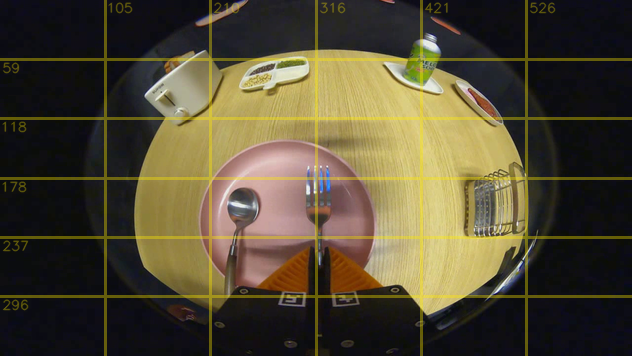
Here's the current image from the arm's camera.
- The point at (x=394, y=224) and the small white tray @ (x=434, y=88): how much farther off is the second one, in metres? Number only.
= 0.064
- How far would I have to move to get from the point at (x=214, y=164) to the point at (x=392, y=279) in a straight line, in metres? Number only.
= 0.341
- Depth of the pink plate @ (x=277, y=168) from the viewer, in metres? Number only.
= 0.207
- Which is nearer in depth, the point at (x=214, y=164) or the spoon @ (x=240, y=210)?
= spoon @ (x=240, y=210)
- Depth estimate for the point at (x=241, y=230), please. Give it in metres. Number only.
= 0.185
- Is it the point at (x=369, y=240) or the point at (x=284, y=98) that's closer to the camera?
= point at (x=369, y=240)
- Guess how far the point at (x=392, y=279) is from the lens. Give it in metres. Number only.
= 0.167
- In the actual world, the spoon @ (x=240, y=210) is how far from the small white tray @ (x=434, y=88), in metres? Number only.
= 0.503
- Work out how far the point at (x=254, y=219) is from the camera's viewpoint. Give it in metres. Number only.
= 0.187
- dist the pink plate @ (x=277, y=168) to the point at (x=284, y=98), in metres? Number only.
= 0.181
